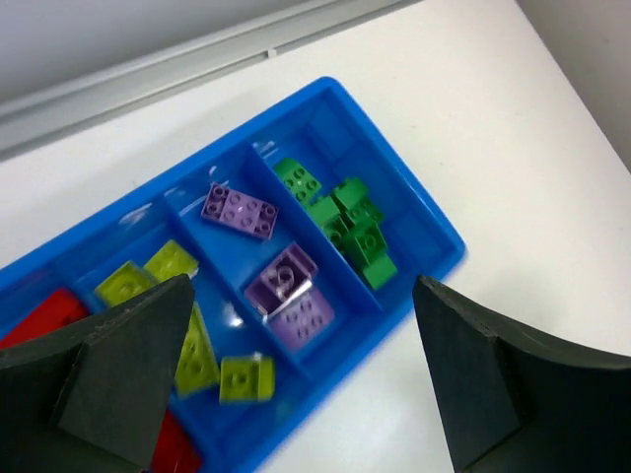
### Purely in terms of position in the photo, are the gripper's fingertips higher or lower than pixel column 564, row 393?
higher

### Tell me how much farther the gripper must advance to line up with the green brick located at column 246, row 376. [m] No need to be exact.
0.03 m

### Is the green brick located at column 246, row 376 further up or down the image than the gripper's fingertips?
down

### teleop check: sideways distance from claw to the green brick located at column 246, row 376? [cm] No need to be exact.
left 5 cm

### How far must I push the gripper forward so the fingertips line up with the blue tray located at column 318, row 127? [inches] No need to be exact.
10 in

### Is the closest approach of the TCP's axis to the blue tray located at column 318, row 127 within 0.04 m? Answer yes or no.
no

